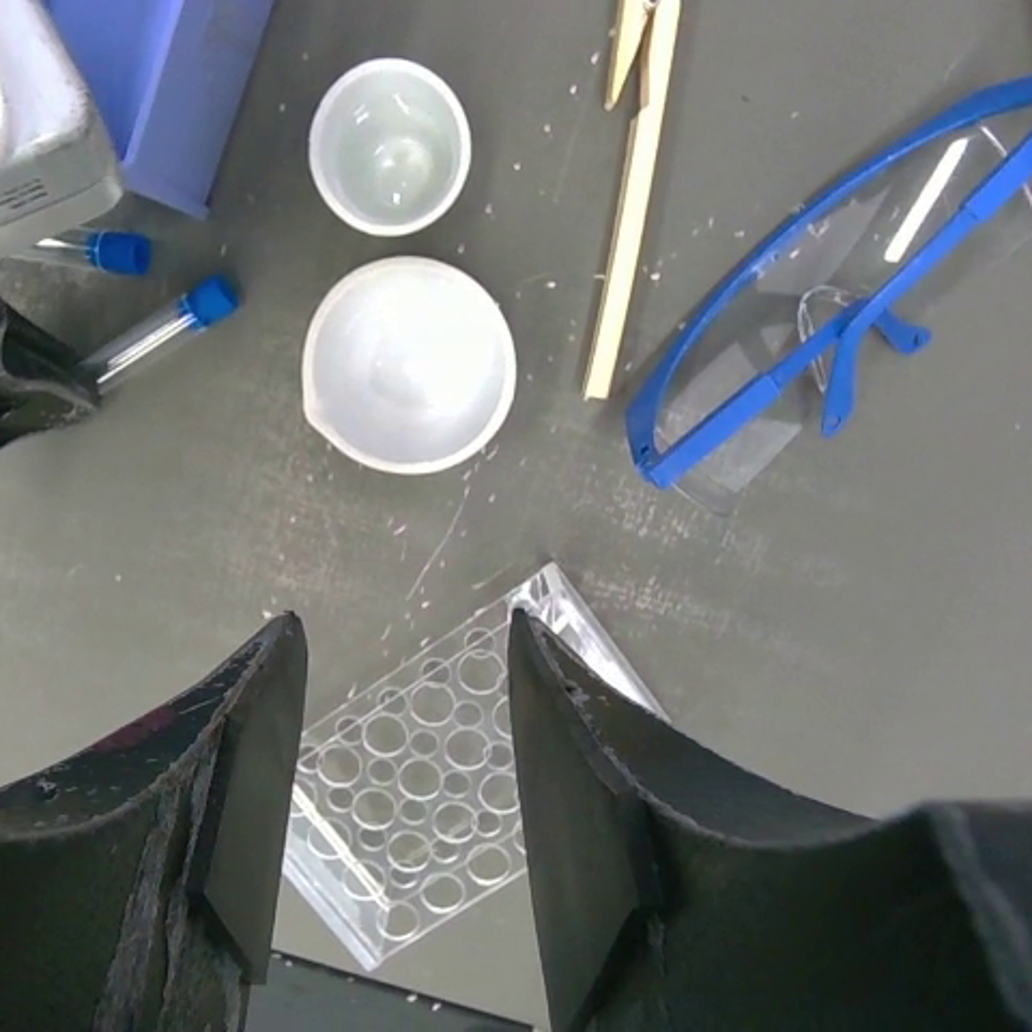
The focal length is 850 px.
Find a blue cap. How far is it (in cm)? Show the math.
Location: (115, 252)
Opposite edges: (91, 252), (151, 252)
Span in pixels = 151 - 91 = 60 px
Real span ≈ 1.8 cm
Distance from the camera = focal length * real span / span in pixels = 850 * 1.8 / 60 = 25.5 cm
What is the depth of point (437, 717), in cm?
30.5
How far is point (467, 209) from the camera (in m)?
0.269
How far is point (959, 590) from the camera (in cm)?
28.5
